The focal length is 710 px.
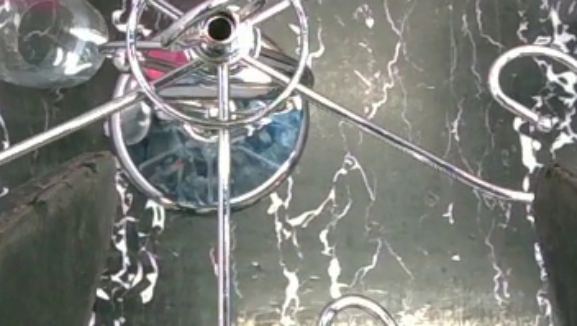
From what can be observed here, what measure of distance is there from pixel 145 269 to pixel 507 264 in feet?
0.92

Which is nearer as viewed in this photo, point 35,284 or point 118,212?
point 35,284

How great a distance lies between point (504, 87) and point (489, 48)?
0.113 ft

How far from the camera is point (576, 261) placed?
124 millimetres

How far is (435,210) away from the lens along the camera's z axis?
22.06 inches

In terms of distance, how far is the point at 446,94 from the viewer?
562 millimetres

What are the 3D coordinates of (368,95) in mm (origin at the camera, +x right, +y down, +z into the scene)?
(63, -53, 555)

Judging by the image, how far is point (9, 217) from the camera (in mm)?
110

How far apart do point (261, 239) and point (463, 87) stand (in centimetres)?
20.0

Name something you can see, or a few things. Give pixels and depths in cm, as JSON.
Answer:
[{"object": "silver rack", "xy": [217, 30], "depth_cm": 21.3}]

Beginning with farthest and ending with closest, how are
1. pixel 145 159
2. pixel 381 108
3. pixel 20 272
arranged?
pixel 381 108, pixel 145 159, pixel 20 272

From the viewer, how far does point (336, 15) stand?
55.2 cm

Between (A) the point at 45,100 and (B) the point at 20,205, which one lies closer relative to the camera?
(B) the point at 20,205

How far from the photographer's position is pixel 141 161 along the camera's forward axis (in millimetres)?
519

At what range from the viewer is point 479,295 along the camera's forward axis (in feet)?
1.85

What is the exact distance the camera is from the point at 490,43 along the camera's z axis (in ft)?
1.86

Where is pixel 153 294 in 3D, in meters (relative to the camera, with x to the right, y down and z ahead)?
(-0.097, 0.094, 0.536)

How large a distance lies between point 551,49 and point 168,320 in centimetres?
36.5
